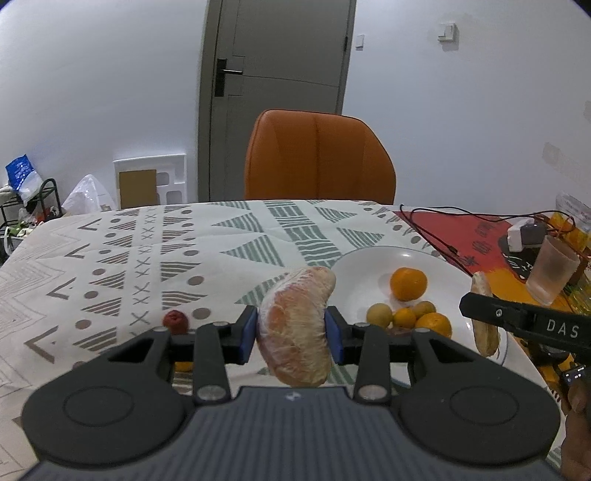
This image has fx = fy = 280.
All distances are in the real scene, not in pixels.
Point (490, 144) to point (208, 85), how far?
around 1.425 meters
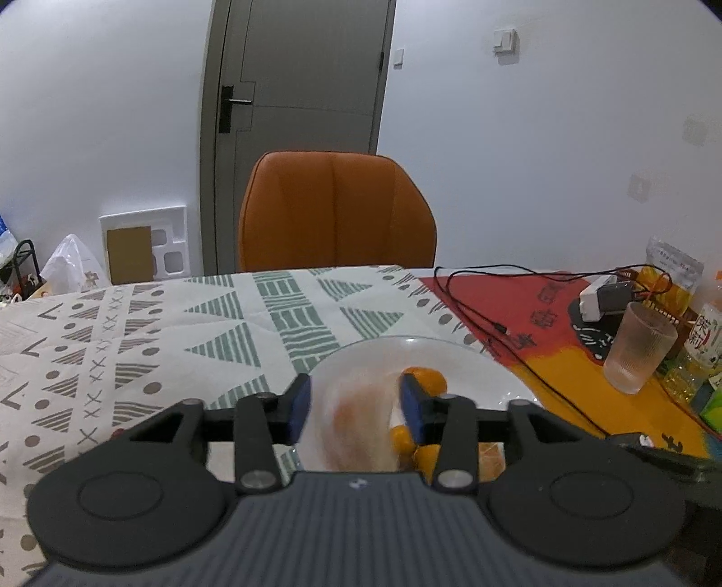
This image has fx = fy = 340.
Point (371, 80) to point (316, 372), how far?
around 1.679 meters
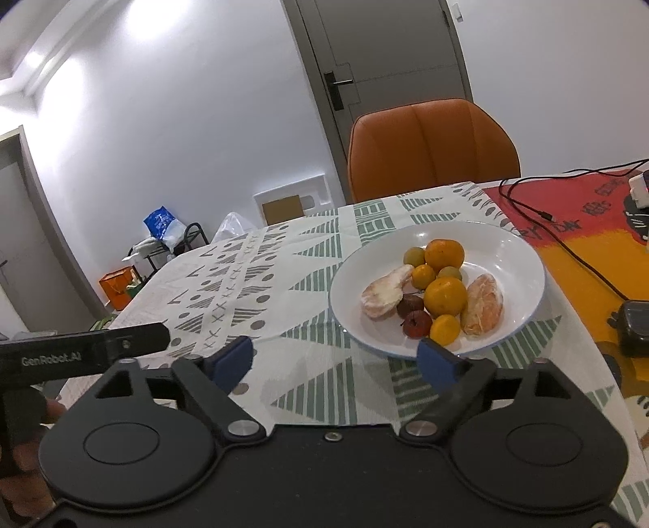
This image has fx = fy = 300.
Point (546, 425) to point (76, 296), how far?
around 3.152 meters
